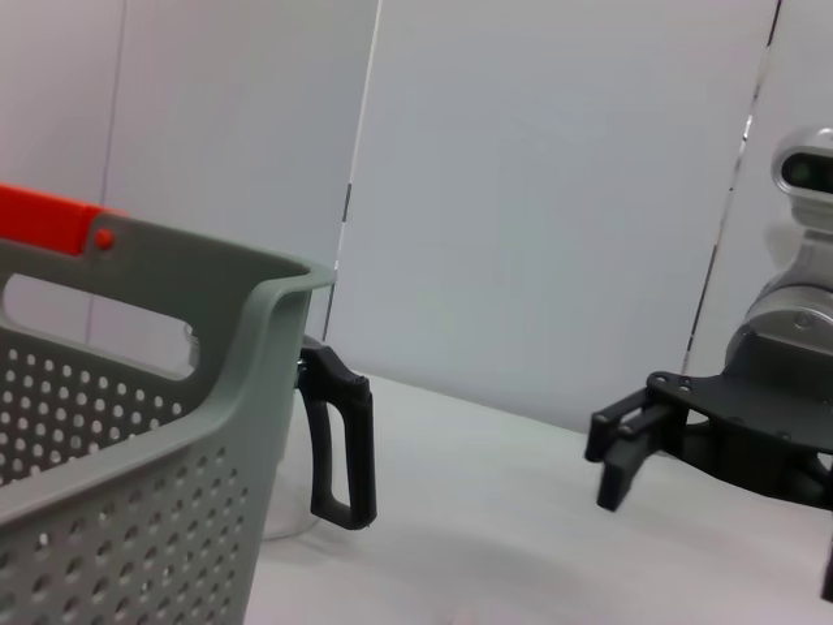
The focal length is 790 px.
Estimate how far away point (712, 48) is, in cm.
73.0
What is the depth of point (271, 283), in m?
0.24
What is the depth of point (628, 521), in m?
0.61
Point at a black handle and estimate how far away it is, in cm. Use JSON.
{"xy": [326, 380], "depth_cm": 46.0}
